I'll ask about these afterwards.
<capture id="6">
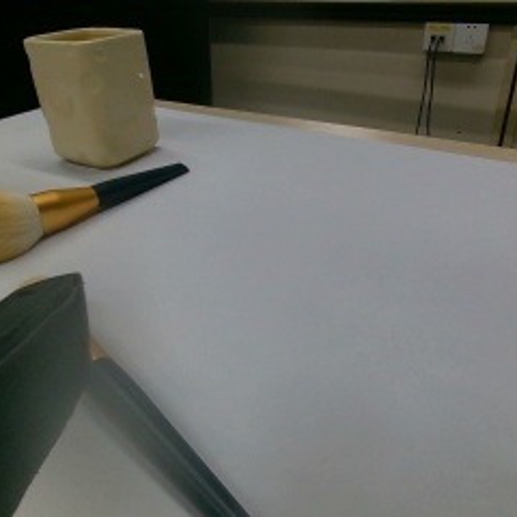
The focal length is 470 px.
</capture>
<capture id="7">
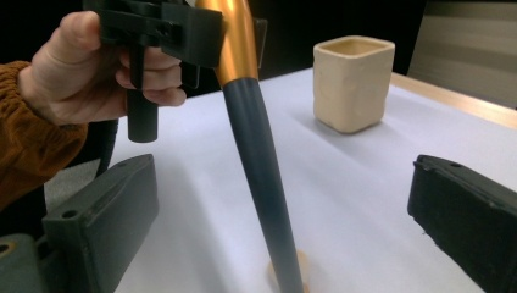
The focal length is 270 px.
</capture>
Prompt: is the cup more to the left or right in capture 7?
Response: Right

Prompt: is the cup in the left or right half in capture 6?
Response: Left

